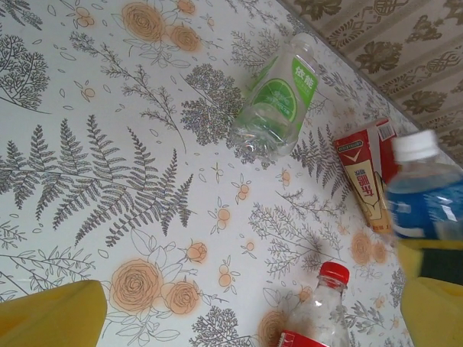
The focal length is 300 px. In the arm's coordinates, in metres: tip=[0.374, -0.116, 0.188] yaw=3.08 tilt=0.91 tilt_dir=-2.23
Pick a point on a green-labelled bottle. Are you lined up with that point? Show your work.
Green-labelled bottle: at (280, 99)
Spot straight below the gripper: (122, 275)
Gap right in the picture ≈ 0.114 m
Gap up in the picture ≈ 0.157 m
Picture right, in the arm's axes = (cos(yaw), sin(yaw)) = (cos(3.08), sin(3.08)) = (-0.998, 0.062)
Picture up, in the arm's axes = (-sin(yaw), cos(yaw)) = (-0.062, -0.998)
Move = gap right · picture right + gap up · picture up = 0.114 · (-0.998, 0.062) + 0.157 · (-0.062, -0.998) = (-0.124, -0.150) m
New position = tip + move = (0.374, -0.116) + (-0.124, -0.150) = (0.250, -0.266) m
Length of the move = √((-0.124)² + (-0.150)²) = 0.195 m
Lined up (within 0.02 m)? 0.195 ≥ 0.02, so no
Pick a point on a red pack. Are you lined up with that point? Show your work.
Red pack: at (366, 176)
Spot straight below the gripper: (122, 275)
Gap right in the picture ≈ 0.269 m
Gap up in the picture ≈ 0.111 m
Picture right, in the arm's axes = (cos(yaw), sin(yaw)) = (cos(3.08), sin(3.08)) = (-0.998, 0.062)
Picture up, in the arm's axes = (-sin(yaw), cos(yaw)) = (-0.062, -0.998)
Move = gap right · picture right + gap up · picture up = 0.269 · (-0.998, 0.062) + 0.111 · (-0.062, -0.998) = (-0.275, -0.094) m
New position = tip + move = (0.374, -0.116) + (-0.275, -0.094) = (0.099, -0.210) m
Length of the move = √((-0.275)² + (-0.094)²) = 0.291 m
Lined up (within 0.02 m)? 0.291 ≥ 0.02, so no
